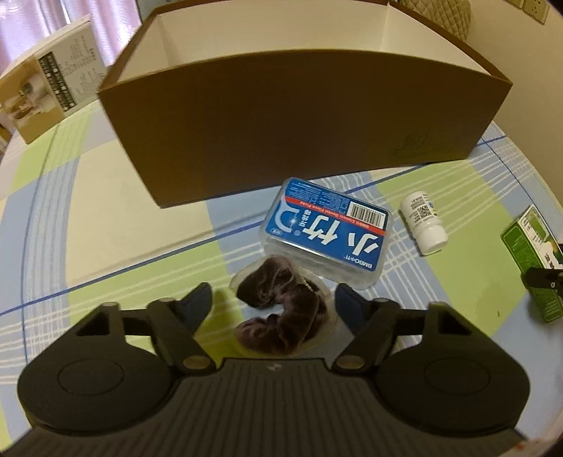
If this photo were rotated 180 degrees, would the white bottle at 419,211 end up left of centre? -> yes
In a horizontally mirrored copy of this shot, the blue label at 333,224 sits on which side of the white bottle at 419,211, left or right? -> right
